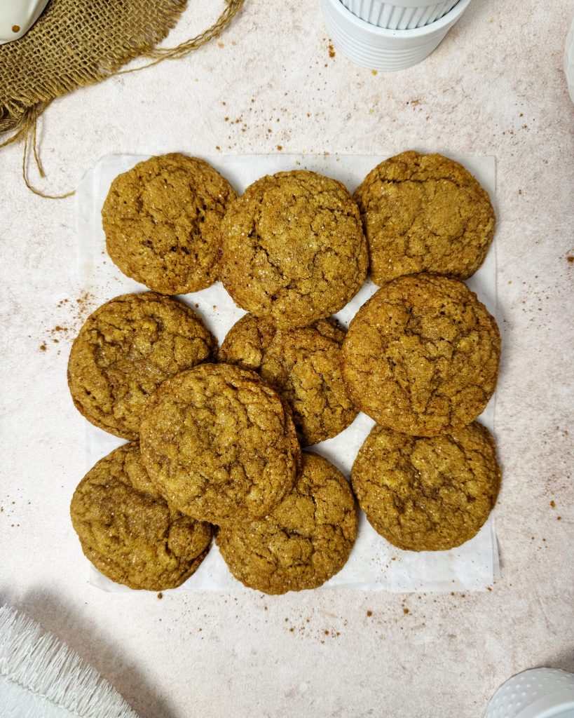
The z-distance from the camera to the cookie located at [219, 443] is 26.8cm.
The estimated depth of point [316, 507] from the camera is 29.4cm.
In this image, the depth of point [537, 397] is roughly 31.8cm.
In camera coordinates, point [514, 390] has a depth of 31.8cm.
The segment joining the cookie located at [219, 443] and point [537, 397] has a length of 19.5cm.
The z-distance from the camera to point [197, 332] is 30.0cm.
